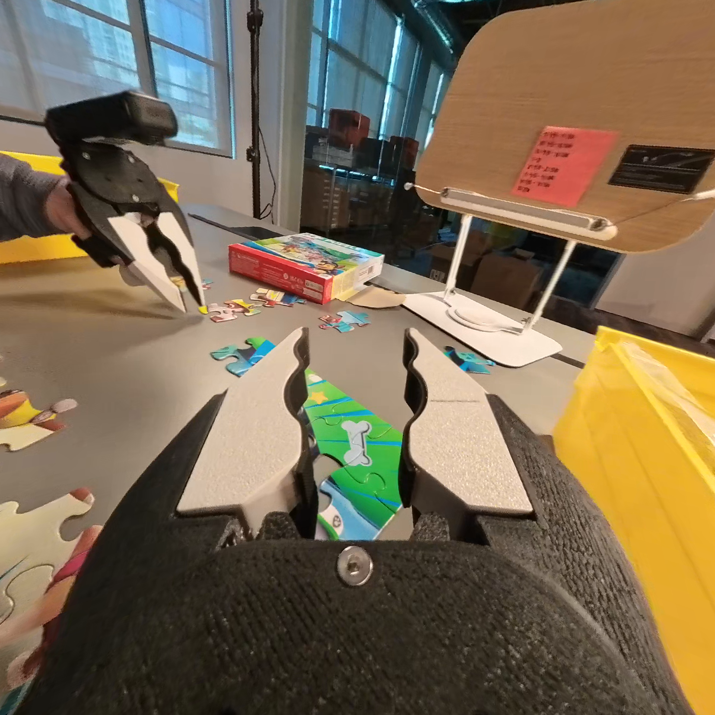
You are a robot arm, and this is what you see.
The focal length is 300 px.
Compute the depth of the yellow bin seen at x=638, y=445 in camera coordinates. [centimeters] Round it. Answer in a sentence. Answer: The yellow bin seen at x=638, y=445 sits about 15 cm away.
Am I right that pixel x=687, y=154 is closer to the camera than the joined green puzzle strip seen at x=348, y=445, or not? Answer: no
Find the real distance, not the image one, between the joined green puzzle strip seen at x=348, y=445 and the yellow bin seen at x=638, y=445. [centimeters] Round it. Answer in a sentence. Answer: They're about 16 cm apart.
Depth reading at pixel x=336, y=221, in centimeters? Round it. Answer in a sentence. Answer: It's roughly 393 cm from the lens.
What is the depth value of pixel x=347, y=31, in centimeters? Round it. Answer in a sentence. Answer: That's 370 cm.
